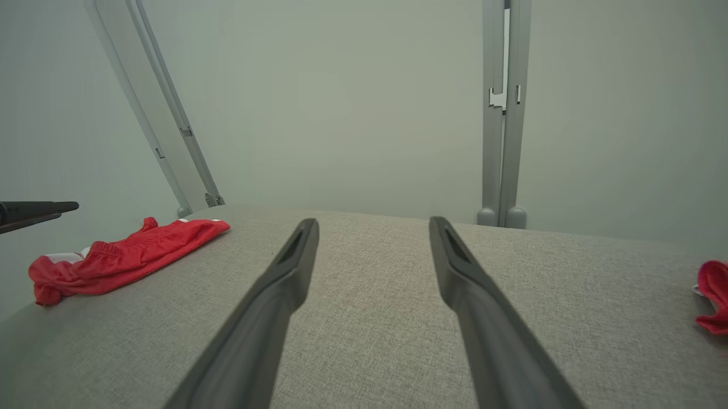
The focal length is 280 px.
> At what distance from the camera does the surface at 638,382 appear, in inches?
6.4in
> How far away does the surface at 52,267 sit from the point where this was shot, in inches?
14.7in
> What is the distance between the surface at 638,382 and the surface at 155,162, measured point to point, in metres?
1.068m
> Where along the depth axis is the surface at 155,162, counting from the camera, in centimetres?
83.1cm
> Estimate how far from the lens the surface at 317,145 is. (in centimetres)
72.8cm
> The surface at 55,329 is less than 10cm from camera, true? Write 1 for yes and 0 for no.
0
